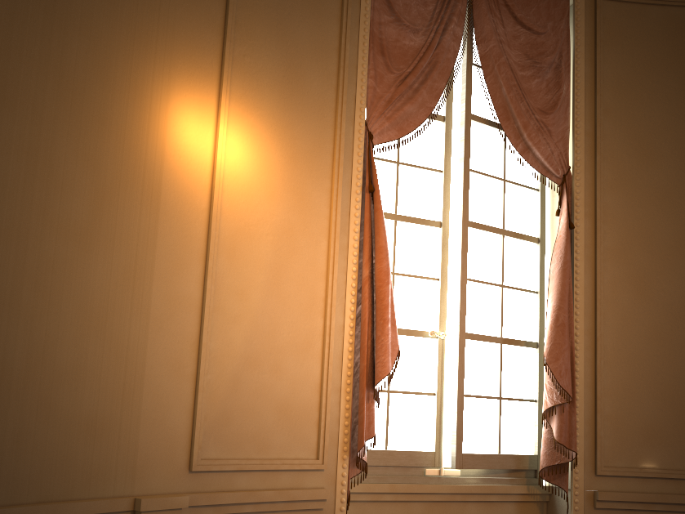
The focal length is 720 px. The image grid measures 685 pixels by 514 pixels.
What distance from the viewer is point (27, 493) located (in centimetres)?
227

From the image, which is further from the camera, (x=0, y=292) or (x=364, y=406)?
(x=364, y=406)

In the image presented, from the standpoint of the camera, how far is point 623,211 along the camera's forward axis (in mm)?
4146

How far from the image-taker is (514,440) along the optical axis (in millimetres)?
3950

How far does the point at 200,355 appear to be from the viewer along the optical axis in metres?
2.89

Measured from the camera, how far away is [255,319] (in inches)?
123

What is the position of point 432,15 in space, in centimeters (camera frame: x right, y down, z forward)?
(49, -130, 404)

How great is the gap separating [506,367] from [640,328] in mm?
778

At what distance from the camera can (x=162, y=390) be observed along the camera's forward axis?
2.75 m

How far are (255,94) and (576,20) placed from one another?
2.16m

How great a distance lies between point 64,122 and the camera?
99.7 inches

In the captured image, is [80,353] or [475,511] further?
[475,511]

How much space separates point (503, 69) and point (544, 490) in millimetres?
2373

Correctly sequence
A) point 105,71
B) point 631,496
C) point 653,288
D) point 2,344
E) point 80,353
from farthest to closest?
point 653,288 > point 631,496 > point 105,71 > point 80,353 > point 2,344

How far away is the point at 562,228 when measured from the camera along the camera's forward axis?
4.04m

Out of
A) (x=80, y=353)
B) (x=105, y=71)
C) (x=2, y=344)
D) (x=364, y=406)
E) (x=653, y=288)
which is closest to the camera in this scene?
(x=2, y=344)

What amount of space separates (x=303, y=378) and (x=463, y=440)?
41.2 inches

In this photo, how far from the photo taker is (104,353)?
257cm

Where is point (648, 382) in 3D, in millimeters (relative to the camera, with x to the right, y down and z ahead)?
(1694, 695, 3944)

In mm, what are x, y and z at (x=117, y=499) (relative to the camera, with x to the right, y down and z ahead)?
(-792, 851, 2499)

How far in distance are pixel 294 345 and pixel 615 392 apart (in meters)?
1.87

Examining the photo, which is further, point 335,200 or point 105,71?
point 335,200

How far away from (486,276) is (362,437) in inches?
49.4
